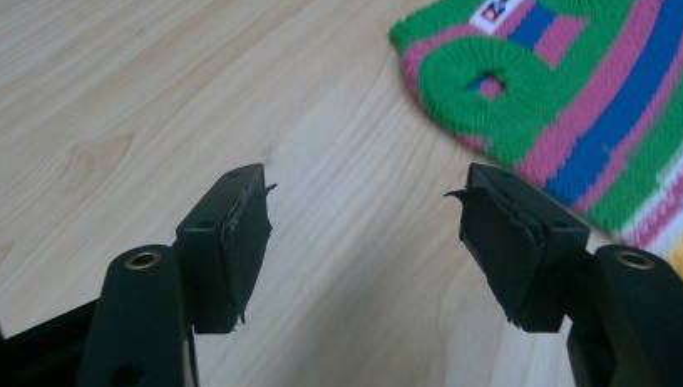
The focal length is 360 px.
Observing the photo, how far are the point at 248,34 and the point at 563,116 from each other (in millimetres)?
166

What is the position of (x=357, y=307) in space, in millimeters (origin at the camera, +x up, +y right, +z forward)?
(-43, 6, 137)

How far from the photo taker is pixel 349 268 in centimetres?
14.4

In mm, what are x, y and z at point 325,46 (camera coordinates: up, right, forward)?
(80, -9, 197)

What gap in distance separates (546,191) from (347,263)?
88 mm

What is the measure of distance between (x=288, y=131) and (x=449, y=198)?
80mm

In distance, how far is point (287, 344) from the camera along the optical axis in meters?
0.132

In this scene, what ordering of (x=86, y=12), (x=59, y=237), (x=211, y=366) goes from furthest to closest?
(x=86, y=12), (x=59, y=237), (x=211, y=366)

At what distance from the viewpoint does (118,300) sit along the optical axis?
6.0cm

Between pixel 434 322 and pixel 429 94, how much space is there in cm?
10.2

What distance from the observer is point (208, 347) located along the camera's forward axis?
0.430 ft

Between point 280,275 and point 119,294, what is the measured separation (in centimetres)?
8.3

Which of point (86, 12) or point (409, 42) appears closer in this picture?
point (409, 42)

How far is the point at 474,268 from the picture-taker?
0.471 ft

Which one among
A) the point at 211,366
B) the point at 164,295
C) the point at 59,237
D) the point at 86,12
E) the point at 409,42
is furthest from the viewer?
the point at 86,12

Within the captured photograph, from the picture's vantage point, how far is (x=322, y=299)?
13.9 cm

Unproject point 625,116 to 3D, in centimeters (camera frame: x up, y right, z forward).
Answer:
(3.5, 12.9, 16.5)

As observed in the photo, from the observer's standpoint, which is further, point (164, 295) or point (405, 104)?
point (405, 104)

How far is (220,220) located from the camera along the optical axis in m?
0.075

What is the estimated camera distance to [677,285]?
6.2 centimetres

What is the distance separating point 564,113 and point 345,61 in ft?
0.356

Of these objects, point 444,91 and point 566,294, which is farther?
point 444,91

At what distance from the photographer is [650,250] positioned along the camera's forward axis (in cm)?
14.0
